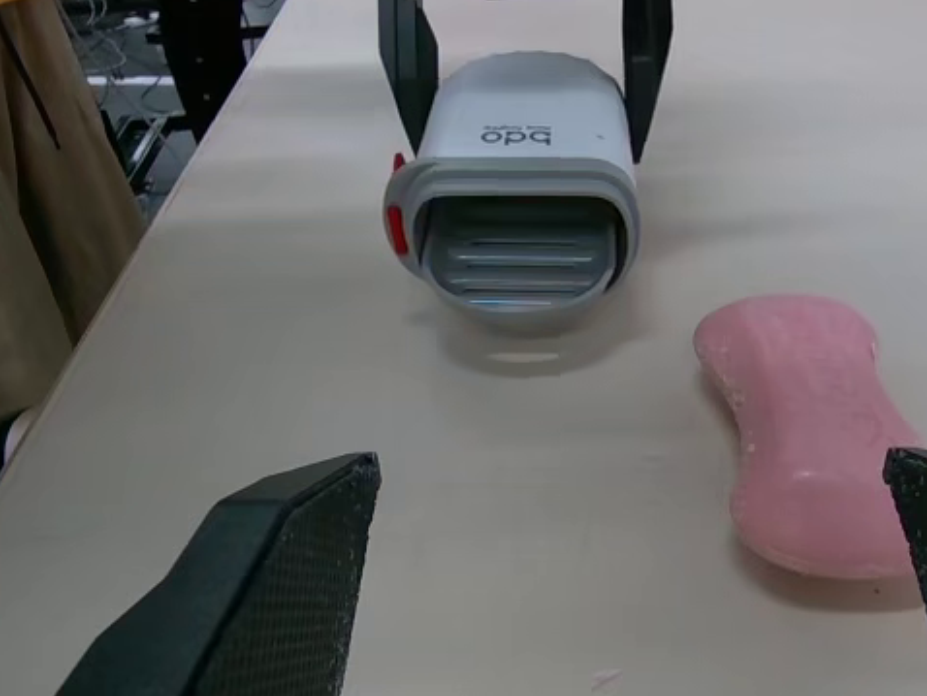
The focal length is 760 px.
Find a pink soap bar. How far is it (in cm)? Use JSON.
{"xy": [786, 357], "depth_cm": 17.6}
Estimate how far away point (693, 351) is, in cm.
21.7
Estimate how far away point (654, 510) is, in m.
0.171
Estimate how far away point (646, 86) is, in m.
0.248
